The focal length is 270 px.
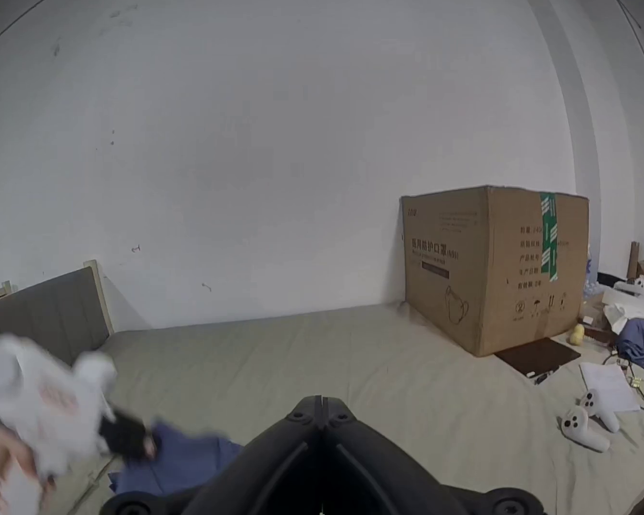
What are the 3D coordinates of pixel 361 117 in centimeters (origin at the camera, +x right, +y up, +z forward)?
(17.6, 63.3, 112.9)

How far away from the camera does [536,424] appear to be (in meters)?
0.37

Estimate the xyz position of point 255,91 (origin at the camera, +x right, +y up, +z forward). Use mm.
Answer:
(-290, 743, 1062)

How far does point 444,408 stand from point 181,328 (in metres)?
1.09

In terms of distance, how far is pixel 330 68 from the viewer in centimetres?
107.8

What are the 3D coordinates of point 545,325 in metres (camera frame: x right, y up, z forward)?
(0.751, -0.206, 0.697)

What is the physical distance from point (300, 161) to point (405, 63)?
73.9cm

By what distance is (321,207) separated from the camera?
1174 millimetres

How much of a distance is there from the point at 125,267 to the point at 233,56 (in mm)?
1109

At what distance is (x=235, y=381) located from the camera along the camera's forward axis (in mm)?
675

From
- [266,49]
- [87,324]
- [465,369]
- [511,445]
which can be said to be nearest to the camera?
[511,445]

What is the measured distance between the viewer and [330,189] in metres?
1.17

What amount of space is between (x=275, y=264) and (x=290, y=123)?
0.62m

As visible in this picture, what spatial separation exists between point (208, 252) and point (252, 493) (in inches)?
47.07

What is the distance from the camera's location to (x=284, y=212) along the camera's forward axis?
1.16m

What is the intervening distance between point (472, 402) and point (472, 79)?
1.52 m

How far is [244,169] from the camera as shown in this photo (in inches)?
43.81

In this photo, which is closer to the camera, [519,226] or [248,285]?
[519,226]

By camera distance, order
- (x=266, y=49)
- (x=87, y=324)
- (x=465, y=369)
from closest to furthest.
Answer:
(x=465, y=369) → (x=87, y=324) → (x=266, y=49)

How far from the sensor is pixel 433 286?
98.1 cm

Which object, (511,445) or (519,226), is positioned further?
(519,226)

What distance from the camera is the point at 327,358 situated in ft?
2.54
